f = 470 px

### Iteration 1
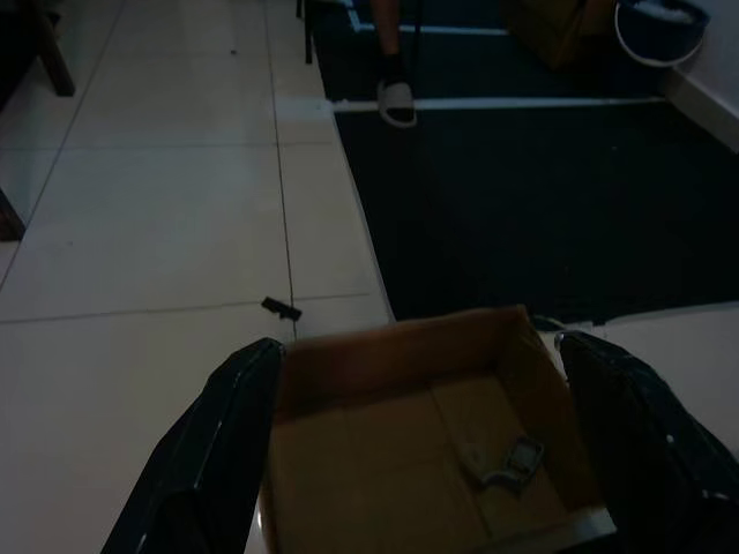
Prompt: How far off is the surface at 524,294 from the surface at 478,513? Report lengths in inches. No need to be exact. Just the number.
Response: 18

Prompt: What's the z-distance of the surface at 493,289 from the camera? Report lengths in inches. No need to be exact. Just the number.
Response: 40

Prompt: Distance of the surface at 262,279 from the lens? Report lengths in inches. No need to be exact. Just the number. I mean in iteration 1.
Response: 38


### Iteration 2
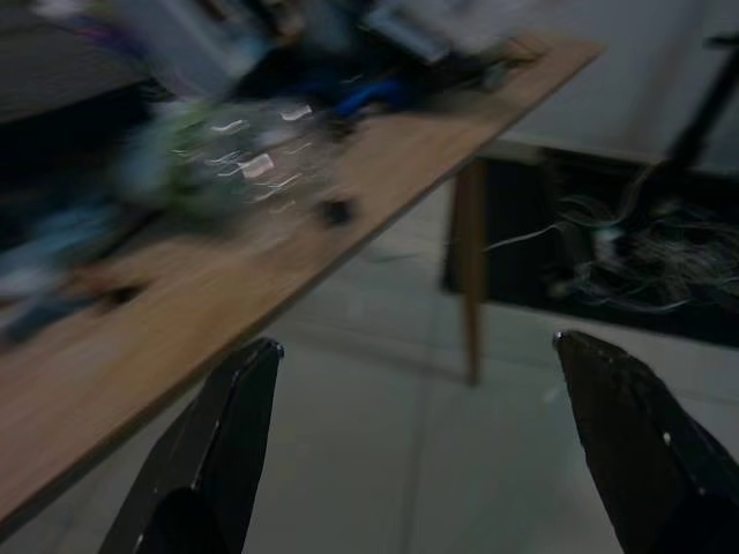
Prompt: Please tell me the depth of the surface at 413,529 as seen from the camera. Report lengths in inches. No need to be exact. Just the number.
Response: 32

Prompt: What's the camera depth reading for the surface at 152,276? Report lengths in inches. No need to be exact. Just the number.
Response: 9

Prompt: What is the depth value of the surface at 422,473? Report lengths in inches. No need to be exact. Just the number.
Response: 35

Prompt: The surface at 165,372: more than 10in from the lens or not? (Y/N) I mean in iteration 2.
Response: N

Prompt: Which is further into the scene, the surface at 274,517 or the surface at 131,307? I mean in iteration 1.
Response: surface at 131,307

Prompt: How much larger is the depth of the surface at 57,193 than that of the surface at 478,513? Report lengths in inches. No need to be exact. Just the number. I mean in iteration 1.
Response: 13

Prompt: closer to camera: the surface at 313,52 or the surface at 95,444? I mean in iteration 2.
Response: surface at 95,444

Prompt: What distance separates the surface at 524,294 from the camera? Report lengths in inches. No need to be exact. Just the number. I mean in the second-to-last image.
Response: 40

